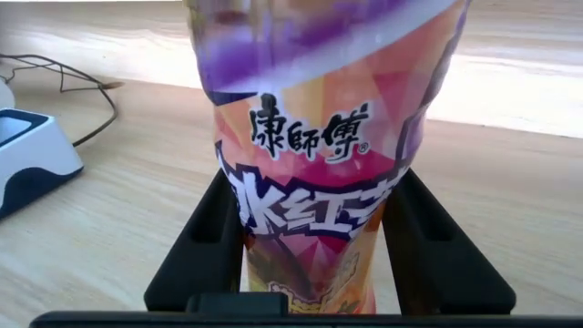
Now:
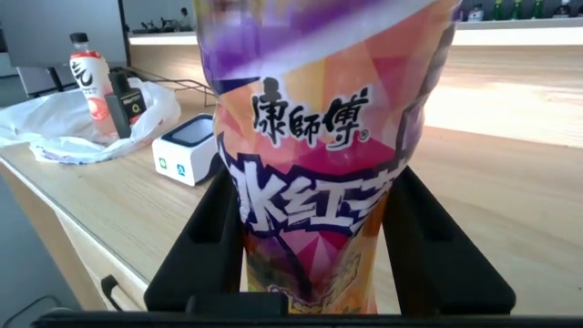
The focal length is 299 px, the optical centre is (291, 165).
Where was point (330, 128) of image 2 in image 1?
moved
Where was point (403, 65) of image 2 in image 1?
on the gripper
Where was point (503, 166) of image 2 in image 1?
[421, 160]
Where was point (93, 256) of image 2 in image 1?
out of view
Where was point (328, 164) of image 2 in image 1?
moved
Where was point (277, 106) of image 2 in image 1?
moved
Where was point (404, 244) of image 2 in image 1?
on the gripper
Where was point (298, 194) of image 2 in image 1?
moved
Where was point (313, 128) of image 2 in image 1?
moved
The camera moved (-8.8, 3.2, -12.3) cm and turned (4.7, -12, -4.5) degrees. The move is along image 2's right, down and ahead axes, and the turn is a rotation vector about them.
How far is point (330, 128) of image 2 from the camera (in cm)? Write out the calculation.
In image 1: it moved, so can't triangulate
Estimated depth ~ 6.7 cm
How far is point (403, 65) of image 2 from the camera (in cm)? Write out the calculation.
In image 1: it moves with the camera, so can't triangulate
Estimated depth ~ 6.2 cm
